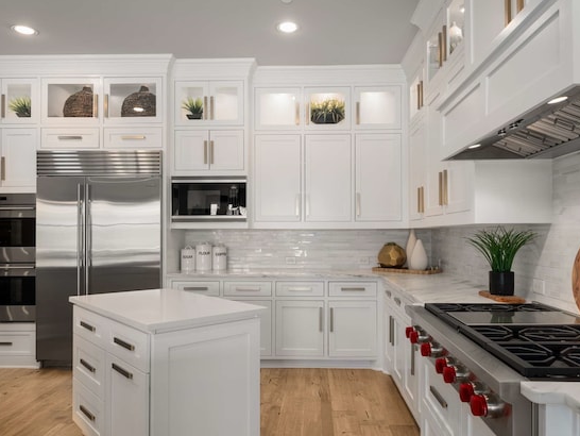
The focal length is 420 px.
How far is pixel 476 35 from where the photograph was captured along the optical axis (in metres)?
1.94

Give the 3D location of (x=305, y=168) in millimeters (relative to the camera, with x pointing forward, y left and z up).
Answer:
(4168, -153, 481)

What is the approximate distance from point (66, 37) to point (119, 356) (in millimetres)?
2899

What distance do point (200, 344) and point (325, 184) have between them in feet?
8.19

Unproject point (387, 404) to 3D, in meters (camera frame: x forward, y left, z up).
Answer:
(3.04, -0.71, -1.37)

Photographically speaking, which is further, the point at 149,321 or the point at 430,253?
the point at 430,253

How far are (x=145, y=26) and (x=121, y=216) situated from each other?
1.60m

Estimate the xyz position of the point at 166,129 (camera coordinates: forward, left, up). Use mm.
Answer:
(4069, 1163, 832)

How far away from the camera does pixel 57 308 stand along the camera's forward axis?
391 cm

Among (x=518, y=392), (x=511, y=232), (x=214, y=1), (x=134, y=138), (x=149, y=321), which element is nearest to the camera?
(x=518, y=392)

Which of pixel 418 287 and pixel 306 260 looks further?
pixel 306 260

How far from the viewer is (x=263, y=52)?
3.86 metres

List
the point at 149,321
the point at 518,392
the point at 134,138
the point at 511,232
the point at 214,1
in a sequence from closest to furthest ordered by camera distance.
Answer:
1. the point at 518,392
2. the point at 149,321
3. the point at 511,232
4. the point at 214,1
5. the point at 134,138

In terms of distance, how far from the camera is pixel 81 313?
8.17 ft

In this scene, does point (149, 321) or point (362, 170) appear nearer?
point (149, 321)

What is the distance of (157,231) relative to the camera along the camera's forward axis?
3.87m

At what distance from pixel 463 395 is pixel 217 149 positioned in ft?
11.0

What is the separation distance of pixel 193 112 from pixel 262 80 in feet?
2.43

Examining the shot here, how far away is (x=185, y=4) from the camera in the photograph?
308 cm

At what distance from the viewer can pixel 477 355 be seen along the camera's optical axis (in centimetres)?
126

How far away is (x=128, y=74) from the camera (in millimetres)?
4089

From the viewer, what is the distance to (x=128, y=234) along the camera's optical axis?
3.87 meters

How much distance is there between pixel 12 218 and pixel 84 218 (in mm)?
735
